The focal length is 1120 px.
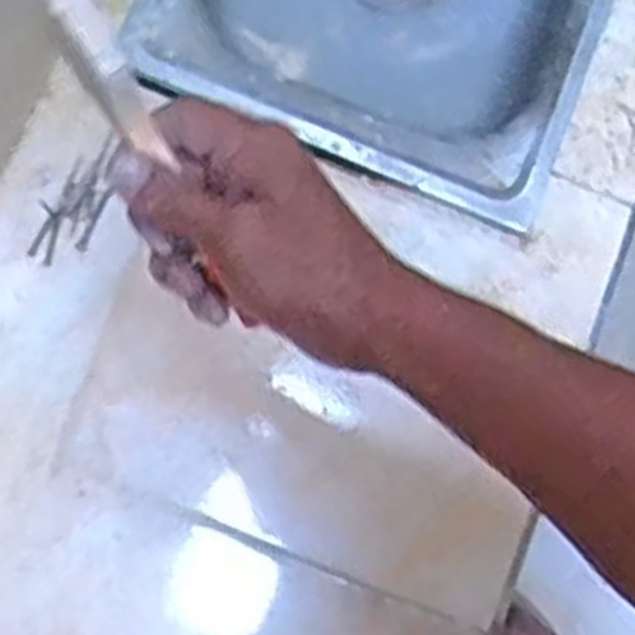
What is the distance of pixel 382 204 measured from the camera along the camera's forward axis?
3.238 ft

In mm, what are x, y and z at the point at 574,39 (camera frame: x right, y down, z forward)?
(243, -263, 1045)

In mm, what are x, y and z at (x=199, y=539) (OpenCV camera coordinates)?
(-100, 186, 963)

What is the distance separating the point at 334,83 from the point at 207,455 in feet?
1.32

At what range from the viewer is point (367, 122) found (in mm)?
1004

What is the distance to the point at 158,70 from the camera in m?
0.97

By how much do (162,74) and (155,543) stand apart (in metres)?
0.40

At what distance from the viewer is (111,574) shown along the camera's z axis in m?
0.95

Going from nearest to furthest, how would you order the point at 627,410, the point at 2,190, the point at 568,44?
the point at 627,410 < the point at 2,190 < the point at 568,44

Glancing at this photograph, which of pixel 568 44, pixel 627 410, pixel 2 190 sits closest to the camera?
pixel 627 410

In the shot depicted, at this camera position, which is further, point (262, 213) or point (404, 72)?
point (404, 72)

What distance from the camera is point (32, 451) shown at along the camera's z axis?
0.95 meters

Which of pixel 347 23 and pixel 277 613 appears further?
pixel 347 23

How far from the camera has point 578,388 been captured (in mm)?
443

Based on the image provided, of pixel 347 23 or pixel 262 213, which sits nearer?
pixel 262 213

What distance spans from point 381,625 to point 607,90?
1.716ft

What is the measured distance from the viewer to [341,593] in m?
0.96

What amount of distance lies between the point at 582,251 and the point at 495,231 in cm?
8.1

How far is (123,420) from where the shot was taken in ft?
3.18

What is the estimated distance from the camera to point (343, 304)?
0.45m

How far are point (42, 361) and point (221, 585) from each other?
0.795 feet

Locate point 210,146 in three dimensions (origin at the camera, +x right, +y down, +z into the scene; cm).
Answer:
(-4.5, -7.2, 46.7)

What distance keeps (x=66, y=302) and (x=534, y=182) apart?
432 mm
